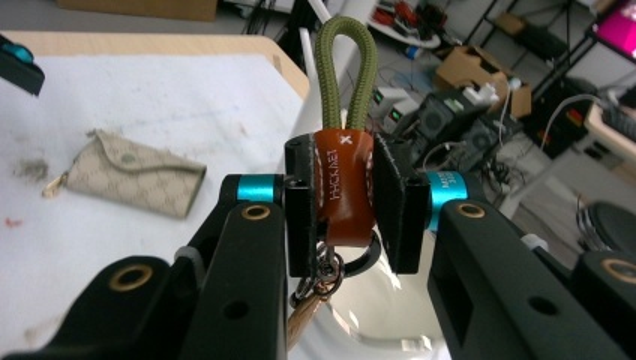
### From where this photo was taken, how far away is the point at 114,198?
280 mm

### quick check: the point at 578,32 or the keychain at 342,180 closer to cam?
The keychain at 342,180

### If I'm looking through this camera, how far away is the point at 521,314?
49 mm

